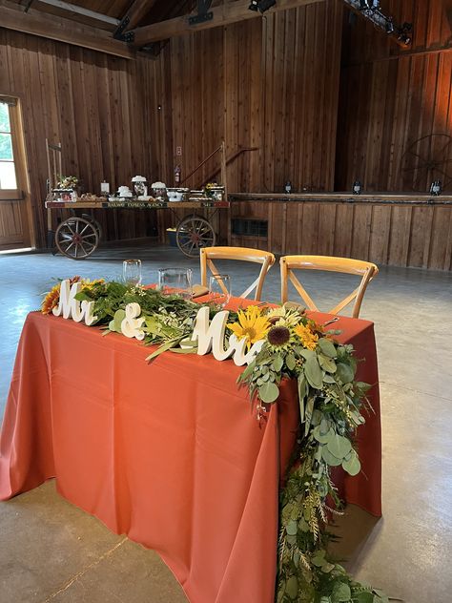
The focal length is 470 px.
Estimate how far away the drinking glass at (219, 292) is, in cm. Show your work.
Edges: (219, 274), (220, 306)
Physical size ≈ 12.4 cm
Size in the image = √((220 - 219)² + (306 - 274)²) = 32 px
Depth = focal length × physical size / size in the image = 470 × 12.4 / 32 = 182.1 cm
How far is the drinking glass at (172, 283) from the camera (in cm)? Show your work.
Edges: (158, 283), (192, 283)
Physical size ≈ 12.8 cm
Size in the image = 192 - 158 = 34 px
Depth = focal length × physical size / size in the image = 470 × 12.8 / 34 = 176.9 cm
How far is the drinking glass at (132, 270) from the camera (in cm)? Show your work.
Edges: (135, 259), (135, 285)
Physical size ≈ 10.6 cm
Size in the image = 285 - 259 = 26 px
Depth = focal length × physical size / size in the image = 470 × 10.6 / 26 = 191.6 cm
